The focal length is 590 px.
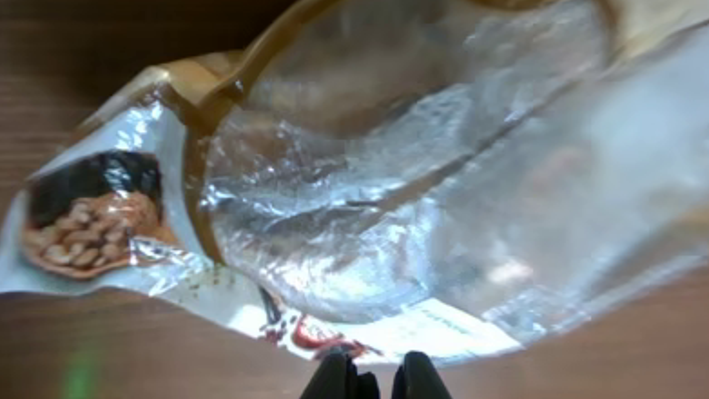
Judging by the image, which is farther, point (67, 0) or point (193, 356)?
point (193, 356)

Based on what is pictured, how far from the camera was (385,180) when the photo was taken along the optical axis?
106mm

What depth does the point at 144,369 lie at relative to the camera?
0.241 m

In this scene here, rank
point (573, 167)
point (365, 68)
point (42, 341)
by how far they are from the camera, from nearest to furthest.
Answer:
point (365, 68), point (573, 167), point (42, 341)

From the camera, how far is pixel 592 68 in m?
0.093

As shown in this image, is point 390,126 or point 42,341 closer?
point 390,126

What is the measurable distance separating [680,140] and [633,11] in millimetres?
42

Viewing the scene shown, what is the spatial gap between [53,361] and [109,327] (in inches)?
1.55

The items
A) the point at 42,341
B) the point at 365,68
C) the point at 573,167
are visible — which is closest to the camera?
the point at 365,68

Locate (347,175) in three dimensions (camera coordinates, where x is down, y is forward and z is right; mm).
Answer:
(-4, 105, -1)

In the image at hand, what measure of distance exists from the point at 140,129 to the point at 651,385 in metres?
0.263

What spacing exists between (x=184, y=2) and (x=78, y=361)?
0.173 m

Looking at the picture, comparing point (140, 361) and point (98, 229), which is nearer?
point (98, 229)

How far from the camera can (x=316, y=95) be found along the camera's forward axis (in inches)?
3.79

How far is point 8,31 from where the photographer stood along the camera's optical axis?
0.116m

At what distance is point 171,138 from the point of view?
0.099 metres

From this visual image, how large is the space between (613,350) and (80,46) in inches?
8.75

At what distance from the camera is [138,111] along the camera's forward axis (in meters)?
0.096

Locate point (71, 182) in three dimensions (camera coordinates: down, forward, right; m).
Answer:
(-0.003, 0.100, -0.048)

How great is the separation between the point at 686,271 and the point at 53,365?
0.775 feet

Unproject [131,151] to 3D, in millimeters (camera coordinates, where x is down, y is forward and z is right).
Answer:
(-8, 98, -37)

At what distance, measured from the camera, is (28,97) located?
0.425ft

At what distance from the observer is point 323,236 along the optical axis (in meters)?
0.111
